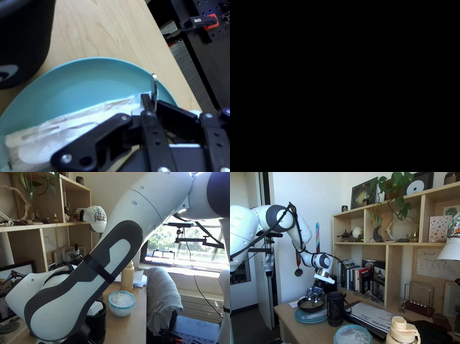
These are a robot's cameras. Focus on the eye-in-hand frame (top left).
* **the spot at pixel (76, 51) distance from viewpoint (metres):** 0.242
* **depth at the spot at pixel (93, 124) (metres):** 0.228
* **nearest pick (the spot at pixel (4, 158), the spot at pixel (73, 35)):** spot at pixel (4, 158)
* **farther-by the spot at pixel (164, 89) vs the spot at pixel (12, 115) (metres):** 0.082
